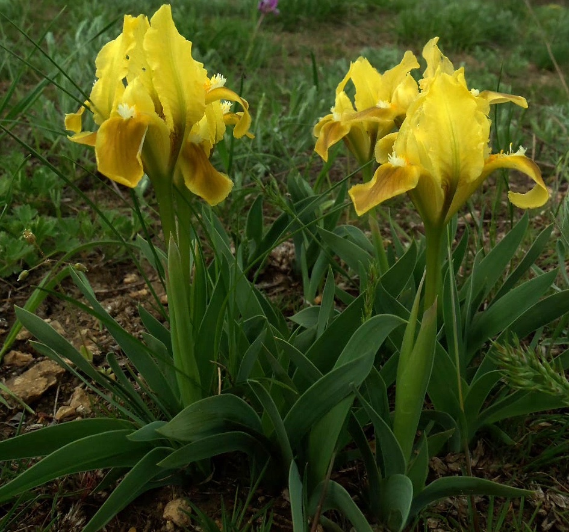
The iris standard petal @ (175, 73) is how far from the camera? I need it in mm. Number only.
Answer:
286
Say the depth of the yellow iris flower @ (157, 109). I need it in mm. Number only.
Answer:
292
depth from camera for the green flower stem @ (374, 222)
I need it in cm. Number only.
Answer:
38.8
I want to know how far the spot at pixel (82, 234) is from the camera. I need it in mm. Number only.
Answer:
519
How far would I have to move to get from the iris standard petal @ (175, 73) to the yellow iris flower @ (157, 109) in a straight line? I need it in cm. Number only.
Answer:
1.4
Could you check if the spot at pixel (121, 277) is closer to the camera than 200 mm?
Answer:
nope
